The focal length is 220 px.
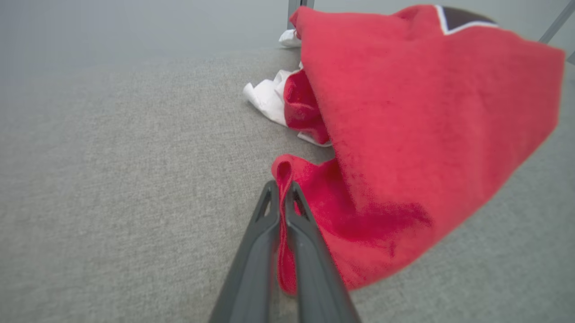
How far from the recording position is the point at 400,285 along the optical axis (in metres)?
0.099

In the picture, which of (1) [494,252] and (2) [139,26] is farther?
(2) [139,26]

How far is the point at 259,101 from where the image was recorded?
0.160m

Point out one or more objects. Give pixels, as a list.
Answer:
- garment [404,112]

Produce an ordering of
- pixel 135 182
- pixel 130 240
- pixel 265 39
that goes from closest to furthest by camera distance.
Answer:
1. pixel 130 240
2. pixel 135 182
3. pixel 265 39

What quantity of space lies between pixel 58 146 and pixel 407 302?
0.729 feet

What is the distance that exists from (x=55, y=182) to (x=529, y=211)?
0.939 feet

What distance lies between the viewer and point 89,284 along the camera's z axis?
90 mm

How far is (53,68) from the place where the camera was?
42.4cm

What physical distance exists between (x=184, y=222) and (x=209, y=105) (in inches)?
3.92

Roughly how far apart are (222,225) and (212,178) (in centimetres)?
3.0

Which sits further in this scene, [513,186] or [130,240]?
[513,186]

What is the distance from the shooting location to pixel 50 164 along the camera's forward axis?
128 mm

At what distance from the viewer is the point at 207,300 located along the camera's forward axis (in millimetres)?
90

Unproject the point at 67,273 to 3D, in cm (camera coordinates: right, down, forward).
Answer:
(-9.7, 4.5, 9.2)

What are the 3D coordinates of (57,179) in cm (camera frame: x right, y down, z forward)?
(-13.3, 0.4, 12.1)

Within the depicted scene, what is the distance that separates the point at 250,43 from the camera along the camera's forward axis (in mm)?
523

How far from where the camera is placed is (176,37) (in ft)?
1.522
